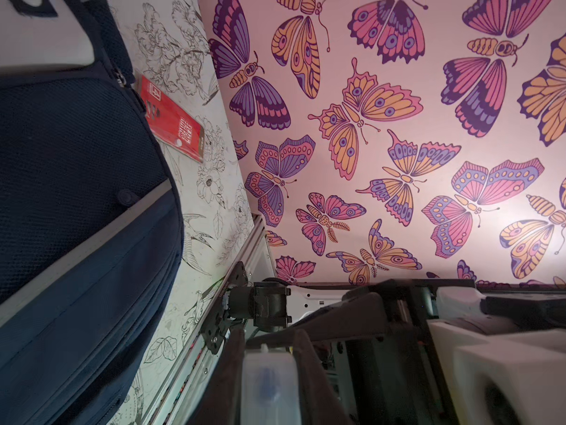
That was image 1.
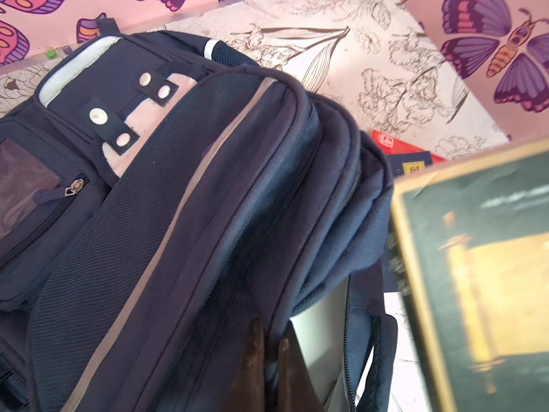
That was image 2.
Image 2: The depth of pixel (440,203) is 12 centimetres.
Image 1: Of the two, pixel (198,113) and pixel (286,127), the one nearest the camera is pixel (198,113).
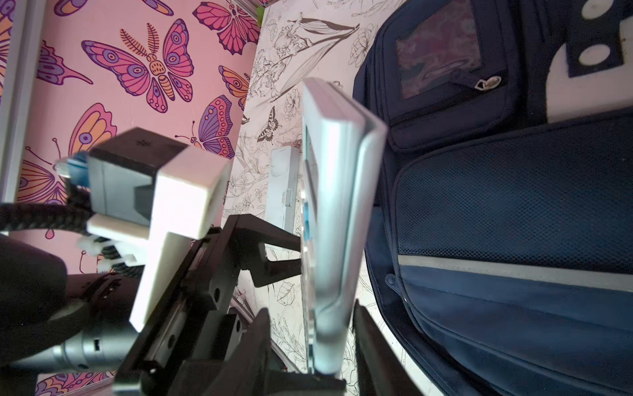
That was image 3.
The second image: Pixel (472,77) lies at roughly 50 centimetres from the camera.
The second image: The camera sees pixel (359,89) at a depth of 41 centimetres.
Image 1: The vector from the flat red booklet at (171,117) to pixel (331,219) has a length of 52 centimetres.
